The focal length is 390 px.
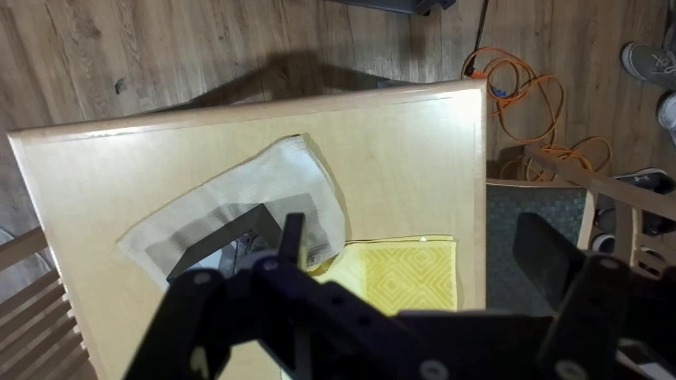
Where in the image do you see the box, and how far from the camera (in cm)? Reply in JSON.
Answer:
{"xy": [228, 233], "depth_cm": 60.3}

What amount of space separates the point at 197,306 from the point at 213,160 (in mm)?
561

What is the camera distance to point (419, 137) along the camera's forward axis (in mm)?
631

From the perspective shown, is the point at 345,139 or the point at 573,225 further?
the point at 573,225

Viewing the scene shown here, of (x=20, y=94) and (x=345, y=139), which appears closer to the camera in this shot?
(x=345, y=139)

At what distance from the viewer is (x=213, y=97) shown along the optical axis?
1.334m

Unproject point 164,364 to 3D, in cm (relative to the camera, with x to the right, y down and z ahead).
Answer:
(-3.6, 3.5, 7.9)

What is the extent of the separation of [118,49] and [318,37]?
0.656 meters

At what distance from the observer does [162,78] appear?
1.305 m

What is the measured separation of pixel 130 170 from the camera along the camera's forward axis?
2.047 ft

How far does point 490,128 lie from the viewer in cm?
142.1

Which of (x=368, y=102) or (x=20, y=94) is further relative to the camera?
(x=20, y=94)

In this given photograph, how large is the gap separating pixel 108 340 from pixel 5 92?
108.5 cm

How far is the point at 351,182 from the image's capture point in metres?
0.649

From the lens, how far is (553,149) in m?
1.452

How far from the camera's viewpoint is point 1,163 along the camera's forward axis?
1.424 meters

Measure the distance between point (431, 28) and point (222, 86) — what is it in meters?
0.736

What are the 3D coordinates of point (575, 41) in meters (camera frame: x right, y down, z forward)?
(0.812, -0.518, 1.341)
